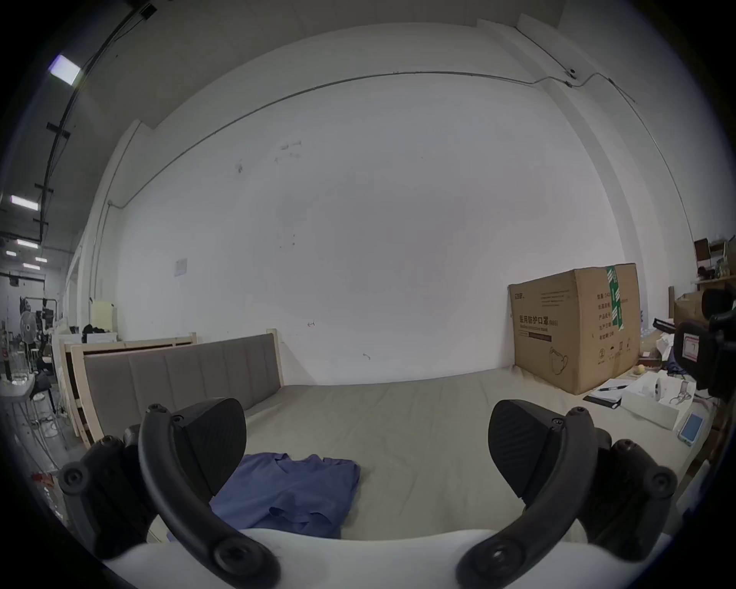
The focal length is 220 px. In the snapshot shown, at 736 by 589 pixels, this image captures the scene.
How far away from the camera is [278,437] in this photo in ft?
2.050

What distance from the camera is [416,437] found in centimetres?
59.3

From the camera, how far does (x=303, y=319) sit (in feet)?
4.405

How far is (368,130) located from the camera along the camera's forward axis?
137.8 centimetres

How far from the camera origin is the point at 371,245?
1.313 m

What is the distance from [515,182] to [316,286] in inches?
62.49

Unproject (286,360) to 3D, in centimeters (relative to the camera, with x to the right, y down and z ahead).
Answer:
(-54.0, 42.9, 133.8)

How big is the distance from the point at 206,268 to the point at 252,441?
1515mm

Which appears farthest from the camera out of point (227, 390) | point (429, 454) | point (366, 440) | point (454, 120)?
point (454, 120)

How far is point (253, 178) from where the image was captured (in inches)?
58.72

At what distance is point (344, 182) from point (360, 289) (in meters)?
0.759

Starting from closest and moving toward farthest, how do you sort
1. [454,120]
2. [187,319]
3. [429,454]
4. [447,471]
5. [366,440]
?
[447,471], [429,454], [366,440], [454,120], [187,319]

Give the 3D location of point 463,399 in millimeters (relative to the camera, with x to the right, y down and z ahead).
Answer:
(410, 448, 812)

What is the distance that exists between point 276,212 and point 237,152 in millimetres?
989

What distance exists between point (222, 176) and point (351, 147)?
125.8cm

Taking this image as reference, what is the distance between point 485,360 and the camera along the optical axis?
1167 millimetres

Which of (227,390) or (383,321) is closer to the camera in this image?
(227,390)

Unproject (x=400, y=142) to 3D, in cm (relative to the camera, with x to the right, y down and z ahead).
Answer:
(23.7, -112.9, 133.5)

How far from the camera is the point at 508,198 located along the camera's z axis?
120.3 cm

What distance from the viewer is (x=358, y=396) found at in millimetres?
1038

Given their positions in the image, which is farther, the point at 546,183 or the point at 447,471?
the point at 546,183

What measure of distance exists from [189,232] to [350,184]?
159.8cm

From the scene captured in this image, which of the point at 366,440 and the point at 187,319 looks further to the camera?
the point at 187,319
